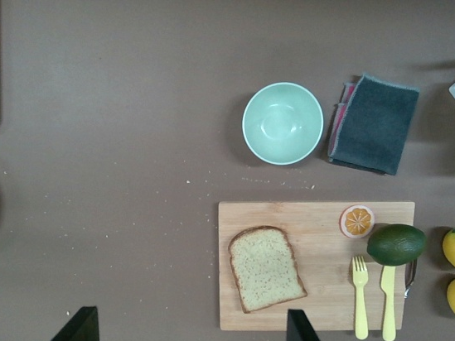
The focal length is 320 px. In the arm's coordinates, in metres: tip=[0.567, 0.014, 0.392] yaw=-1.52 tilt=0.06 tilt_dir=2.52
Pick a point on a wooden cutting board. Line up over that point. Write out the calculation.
Wooden cutting board: at (324, 252)
Spot straight below the gripper: (216, 197)
Error right in the picture ≈ 0.184 m
Error up in the picture ≈ -0.094 m
Picture right, in the arm's axes = (cos(yaw), sin(yaw)) = (cos(-1.52), sin(-1.52)) = (0.051, -0.999)
Picture up, in the arm's axes = (-sin(yaw), cos(yaw)) = (0.999, 0.051)
Move = error right · picture right + error up · picture up = 0.184 · (0.051, -0.999) + (-0.094) · (0.999, 0.051) = (-0.085, -0.189) m
Target = tip + move = (0.567, 0.014) + (-0.085, -0.189) = (0.482, -0.175) m
Length of the move = √((-0.085)² + (-0.189)²) = 0.207 m
Lined up before moving (within 0.02 m)? 0.207 ≥ 0.02, so no
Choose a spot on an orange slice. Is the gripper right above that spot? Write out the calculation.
Orange slice: at (357, 219)
Spot straight below the gripper: (216, 197)
Error right in the picture ≈ 0.235 m
Error up in the picture ≈ -0.037 m
Picture right, in the arm's axes = (cos(yaw), sin(yaw)) = (cos(-1.52), sin(-1.52)) = (0.051, -0.999)
Picture up, in the arm's axes = (-sin(yaw), cos(yaw)) = (0.999, 0.051)
Move = error right · picture right + error up · picture up = 0.235 · (0.051, -0.999) + (-0.037) · (0.999, 0.051) = (-0.025, -0.237) m
Target = tip + move = (0.567, 0.014) + (-0.025, -0.237) = (0.542, -0.223) m
Length of the move = √((-0.025)² + (-0.237)²) = 0.238 m
Lined up (within 0.02 m)? 0.238 ≥ 0.02, so no
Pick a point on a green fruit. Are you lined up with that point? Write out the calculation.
Green fruit: at (395, 244)
Spot straight below the gripper: (216, 197)
Error right in the picture ≈ 0.274 m
Error up in the picture ≈ -0.064 m
Picture right, in the arm's axes = (cos(yaw), sin(yaw)) = (cos(-1.52), sin(-1.52)) = (0.051, -0.999)
Picture up, in the arm's axes = (-sin(yaw), cos(yaw)) = (0.999, 0.051)
Move = error right · picture right + error up · picture up = 0.274 · (0.051, -0.999) + (-0.064) · (0.999, 0.051) = (-0.050, -0.277) m
Target = tip + move = (0.567, 0.014) + (-0.050, -0.277) = (0.517, -0.263) m
Length of the move = √((-0.050)² + (-0.277)²) = 0.281 m
Lined up (within 0.02 m)? 0.281 ≥ 0.02, so no
